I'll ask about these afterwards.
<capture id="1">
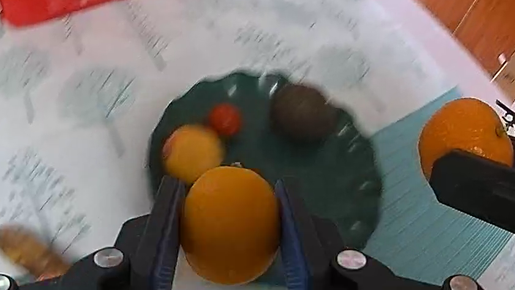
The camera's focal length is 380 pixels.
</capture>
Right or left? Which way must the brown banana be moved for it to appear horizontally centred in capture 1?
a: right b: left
a

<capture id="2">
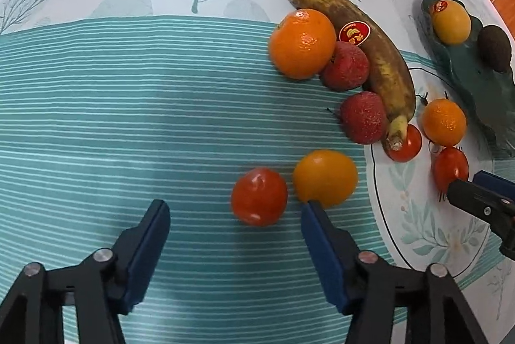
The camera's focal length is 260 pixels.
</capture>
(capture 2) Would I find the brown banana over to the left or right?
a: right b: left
a

